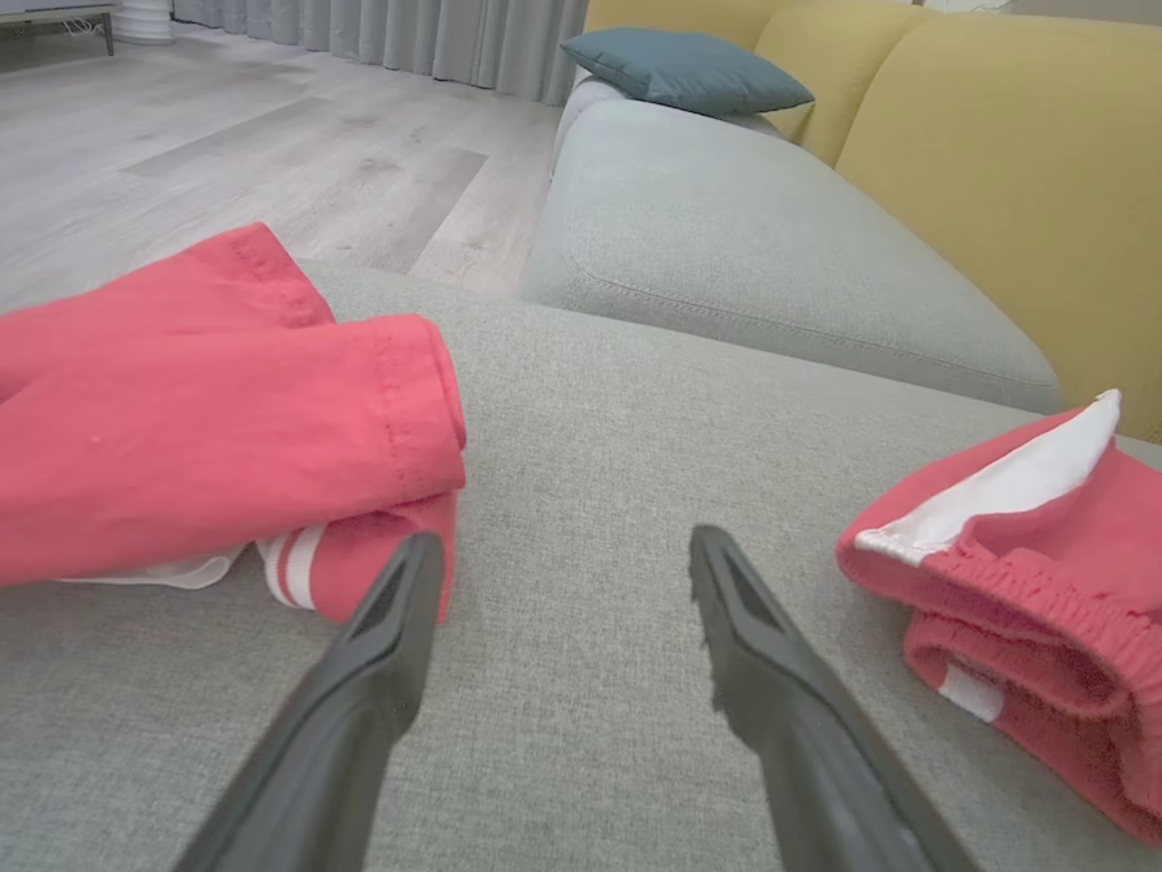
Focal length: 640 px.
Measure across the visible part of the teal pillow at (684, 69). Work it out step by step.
Actual span ≈ 64.7 cm
Edge pixels: (564, 42), (812, 98)
Span in pixels = √((812 − 564)² + (98 − 42)²) = 254 px
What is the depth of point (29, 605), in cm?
18.0
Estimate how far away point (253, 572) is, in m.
0.201
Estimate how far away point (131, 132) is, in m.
1.641
